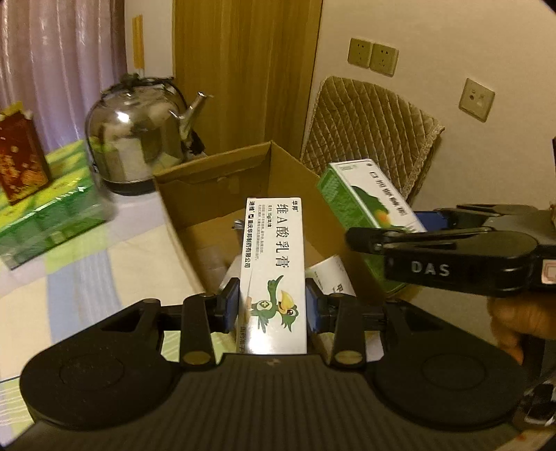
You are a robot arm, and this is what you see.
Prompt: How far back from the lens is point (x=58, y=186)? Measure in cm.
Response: 35.6 centimetres

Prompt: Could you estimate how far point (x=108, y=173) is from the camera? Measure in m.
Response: 0.462 metres

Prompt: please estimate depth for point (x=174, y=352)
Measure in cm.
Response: 27.8 centimetres

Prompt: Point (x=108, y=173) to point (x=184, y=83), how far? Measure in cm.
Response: 29.7 centimetres

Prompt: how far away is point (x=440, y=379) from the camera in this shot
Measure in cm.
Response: 4.4 centimetres

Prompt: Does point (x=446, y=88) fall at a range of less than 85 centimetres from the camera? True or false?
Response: true

